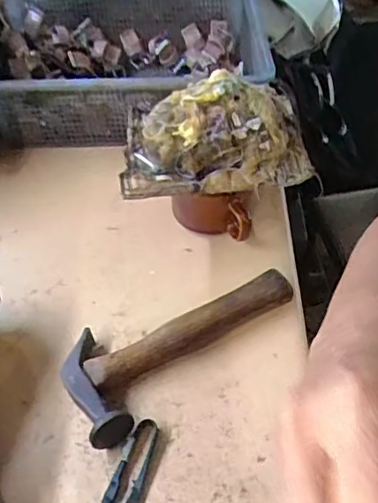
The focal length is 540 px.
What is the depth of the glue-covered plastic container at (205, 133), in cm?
46.1
